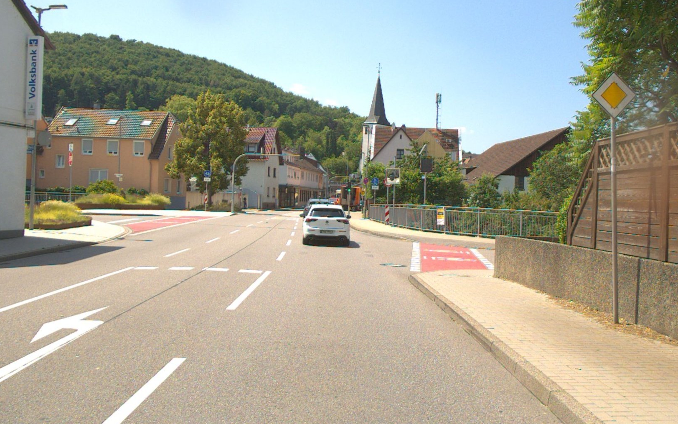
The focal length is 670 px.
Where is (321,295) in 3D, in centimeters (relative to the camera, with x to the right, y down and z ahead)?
(-29, 135, 1154)

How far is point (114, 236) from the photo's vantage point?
85.2ft

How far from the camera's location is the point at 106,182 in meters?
64.4

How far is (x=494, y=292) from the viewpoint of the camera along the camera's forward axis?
11461 millimetres

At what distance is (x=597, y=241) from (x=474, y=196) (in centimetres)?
5474

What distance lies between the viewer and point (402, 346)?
292 inches

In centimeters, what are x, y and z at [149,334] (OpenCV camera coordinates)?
(-212, 131, 767)

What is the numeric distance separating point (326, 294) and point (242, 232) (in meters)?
20.3

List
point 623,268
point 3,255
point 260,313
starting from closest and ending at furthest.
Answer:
point 623,268
point 260,313
point 3,255

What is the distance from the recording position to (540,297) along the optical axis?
10.8m

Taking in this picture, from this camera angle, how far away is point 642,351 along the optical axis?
6613mm

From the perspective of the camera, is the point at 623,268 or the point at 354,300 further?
the point at 354,300

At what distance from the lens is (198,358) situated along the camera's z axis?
264 inches

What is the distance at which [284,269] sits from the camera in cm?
1582

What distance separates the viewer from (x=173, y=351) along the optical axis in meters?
6.90

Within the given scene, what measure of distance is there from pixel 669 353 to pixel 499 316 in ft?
8.23

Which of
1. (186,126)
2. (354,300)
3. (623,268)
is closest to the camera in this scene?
(623,268)

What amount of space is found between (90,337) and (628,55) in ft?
26.5

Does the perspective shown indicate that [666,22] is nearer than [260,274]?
Yes

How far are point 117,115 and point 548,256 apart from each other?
2634 inches

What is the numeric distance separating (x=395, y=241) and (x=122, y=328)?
20547 millimetres

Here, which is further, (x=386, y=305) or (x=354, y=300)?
(x=354, y=300)

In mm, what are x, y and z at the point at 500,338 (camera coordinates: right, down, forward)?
(1770, 1321, 7333)
